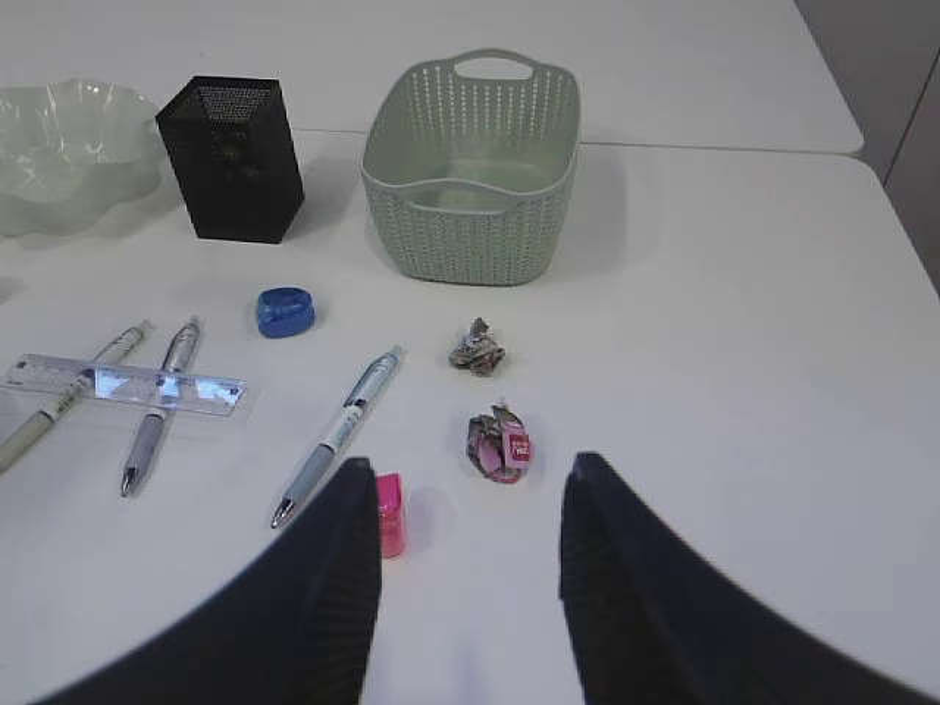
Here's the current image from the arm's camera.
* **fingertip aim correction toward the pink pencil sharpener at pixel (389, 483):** Left: 3.7 cm; down: 16.2 cm
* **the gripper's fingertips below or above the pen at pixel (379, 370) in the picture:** Below
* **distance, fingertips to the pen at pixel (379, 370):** 36.3 cm
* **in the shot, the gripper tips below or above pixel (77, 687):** Above
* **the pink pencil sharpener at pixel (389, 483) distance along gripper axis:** 21.5 cm
